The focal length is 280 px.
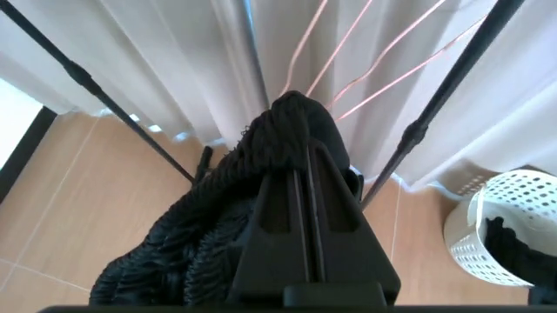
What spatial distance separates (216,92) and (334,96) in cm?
39.8

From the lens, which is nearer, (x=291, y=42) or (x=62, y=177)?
(x=291, y=42)

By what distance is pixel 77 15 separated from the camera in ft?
2.583

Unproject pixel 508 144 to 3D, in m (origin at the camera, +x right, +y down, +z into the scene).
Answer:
(0.665, -0.033, 0.795)

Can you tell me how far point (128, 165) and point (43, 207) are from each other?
0.423 m

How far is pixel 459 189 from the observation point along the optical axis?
1129 mm

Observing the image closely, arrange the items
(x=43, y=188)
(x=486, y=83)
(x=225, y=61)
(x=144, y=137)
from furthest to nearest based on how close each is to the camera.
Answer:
1. (x=43, y=188)
2. (x=144, y=137)
3. (x=225, y=61)
4. (x=486, y=83)

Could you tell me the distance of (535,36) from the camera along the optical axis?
47.1cm

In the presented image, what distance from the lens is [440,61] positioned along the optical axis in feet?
1.866

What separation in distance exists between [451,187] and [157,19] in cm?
122.1

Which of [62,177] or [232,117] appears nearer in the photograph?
[232,117]

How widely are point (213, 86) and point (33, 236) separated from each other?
1141 mm

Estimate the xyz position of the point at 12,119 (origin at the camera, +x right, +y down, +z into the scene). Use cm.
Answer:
(-122.1, -16.9, 127.2)

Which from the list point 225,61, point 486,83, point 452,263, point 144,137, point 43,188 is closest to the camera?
point 486,83

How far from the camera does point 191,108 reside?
44.05 inches

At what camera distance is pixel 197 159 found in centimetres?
139.2

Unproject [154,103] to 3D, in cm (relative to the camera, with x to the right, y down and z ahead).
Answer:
(-53.5, -23.3, 121.5)

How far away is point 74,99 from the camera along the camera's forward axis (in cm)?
133.2

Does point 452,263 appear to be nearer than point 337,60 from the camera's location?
No

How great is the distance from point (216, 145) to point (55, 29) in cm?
76.0

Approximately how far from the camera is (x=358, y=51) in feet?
2.052

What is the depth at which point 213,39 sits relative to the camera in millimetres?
709

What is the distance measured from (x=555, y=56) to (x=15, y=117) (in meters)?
1.873
